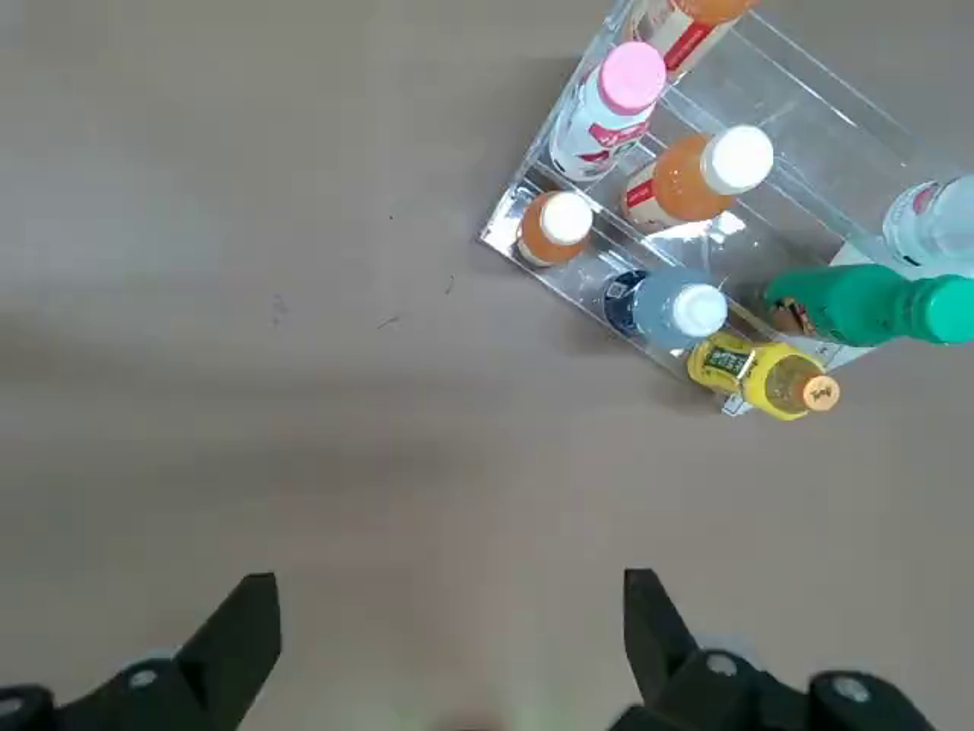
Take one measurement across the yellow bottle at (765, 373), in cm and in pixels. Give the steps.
Real span ≈ 5.7 cm
Edge pixels: (752, 403), (779, 343)
Span in pixels = √((779 - 752)² + (403 - 343)²) = 66 px
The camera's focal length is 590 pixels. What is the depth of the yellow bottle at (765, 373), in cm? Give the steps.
Depth = focal length × real span / span in pixels = 590 × 5.7 / 66 = 51.0 cm
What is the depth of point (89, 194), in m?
0.645
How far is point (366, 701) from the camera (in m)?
0.724
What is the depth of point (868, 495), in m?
0.692
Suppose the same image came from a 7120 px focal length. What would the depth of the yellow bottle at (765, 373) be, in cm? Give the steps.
Depth = focal length × real span / span in pixels = 7120 × 5.7 / 66 = 614.9 cm
